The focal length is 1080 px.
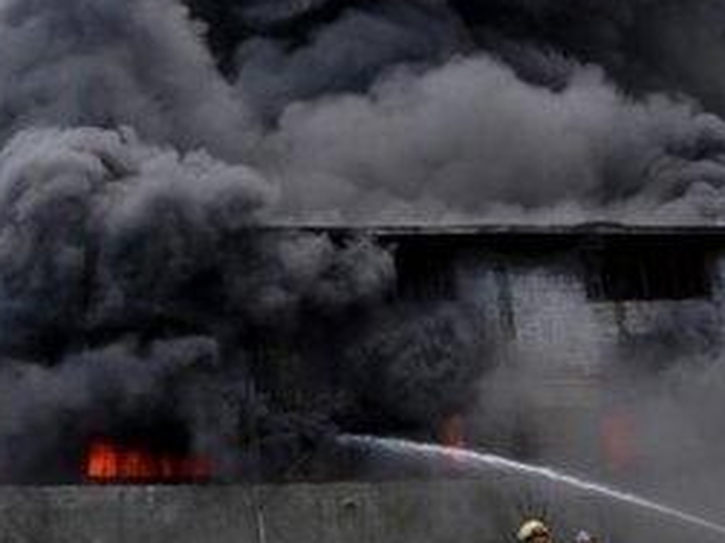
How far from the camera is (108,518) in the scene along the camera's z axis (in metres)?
14.0

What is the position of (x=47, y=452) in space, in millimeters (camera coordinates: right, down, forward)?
(-5239, 3015, 17459)

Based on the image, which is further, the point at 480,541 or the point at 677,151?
the point at 677,151

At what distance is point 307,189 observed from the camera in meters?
23.7

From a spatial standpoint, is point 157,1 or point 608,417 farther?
point 157,1

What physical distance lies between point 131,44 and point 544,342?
1144 centimetres

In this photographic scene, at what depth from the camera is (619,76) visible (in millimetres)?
31441

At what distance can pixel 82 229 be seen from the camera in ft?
59.5

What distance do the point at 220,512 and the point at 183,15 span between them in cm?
1553

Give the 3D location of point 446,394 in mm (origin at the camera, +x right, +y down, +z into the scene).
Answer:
(1493, 2254, 20226)

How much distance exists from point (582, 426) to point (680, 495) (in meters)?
3.02

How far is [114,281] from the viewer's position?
707 inches

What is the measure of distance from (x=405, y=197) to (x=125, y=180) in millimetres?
7263

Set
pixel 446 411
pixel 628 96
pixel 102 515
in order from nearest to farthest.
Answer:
pixel 102 515, pixel 446 411, pixel 628 96

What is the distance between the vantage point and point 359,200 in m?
23.7

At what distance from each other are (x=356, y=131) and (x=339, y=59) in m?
3.13

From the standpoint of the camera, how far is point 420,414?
20154mm

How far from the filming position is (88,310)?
18035mm

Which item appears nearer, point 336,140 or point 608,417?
point 608,417

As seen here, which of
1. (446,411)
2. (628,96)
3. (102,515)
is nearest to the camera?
(102,515)

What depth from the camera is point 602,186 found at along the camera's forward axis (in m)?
26.5

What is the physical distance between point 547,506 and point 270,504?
385cm

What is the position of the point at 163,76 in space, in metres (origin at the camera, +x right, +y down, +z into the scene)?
(-4.69, -4.60, 24.87)
